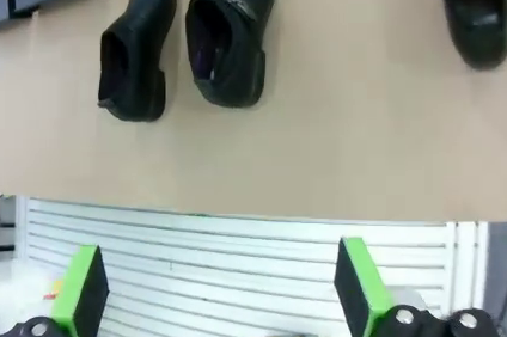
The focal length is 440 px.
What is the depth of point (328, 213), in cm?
49.9
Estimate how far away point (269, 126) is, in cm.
55.2
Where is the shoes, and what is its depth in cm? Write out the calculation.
Pixel: (228, 30)
Opposite edges: (187, 7), (268, 17)
Size in pixels = √((268 - 187)² + (17 - 7)²) = 82 px
Physical size ≈ 10.5 cm
Distance from the camera = focal length · physical size / size in pixels = 440 · 10.5 / 82 = 56.3 cm
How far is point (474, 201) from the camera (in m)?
0.409
